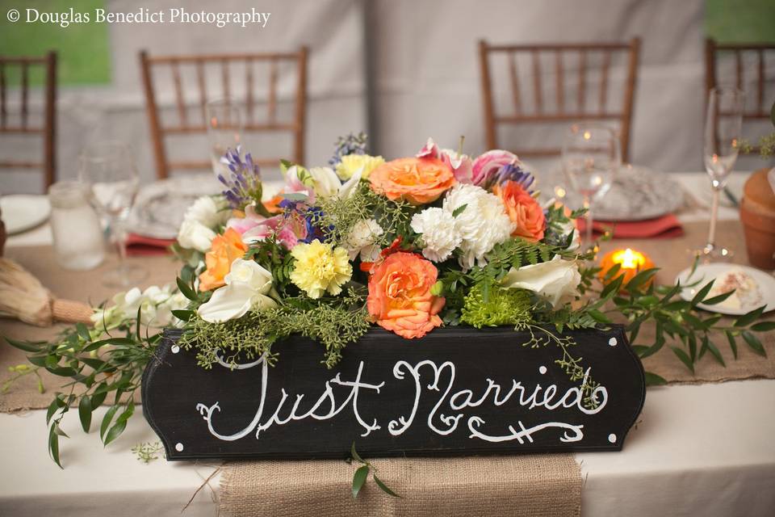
[request] Which of the spot at pixel x=501, y=321 and the wine glass located at x=721, y=152 is at the front, depth-wise?
Options: the spot at pixel x=501, y=321 | the wine glass located at x=721, y=152
[reply] the spot at pixel x=501, y=321
[request] How far is the wooden planter box located at x=396, y=398 to the spot at pixel x=14, y=388? Roughly is fine.
[reply] 0.4m
[request] If I drew a straight line from the folded napkin located at x=638, y=228 to the glass tumbler located at x=75, y=227, how long would it be?
Options: 0.5m | 0.8m | 1.3m
[reply] 0.8m
[request] Camera-to-folded napkin located at x=638, y=228 range?
Options: 1.6m | 0.9m | 2.7m | 4.5m
[reply] 1.6m
[request] Quick one: depth of the wooden planter box?
Options: 1.2m | 0.7m
[reply] 1.2m
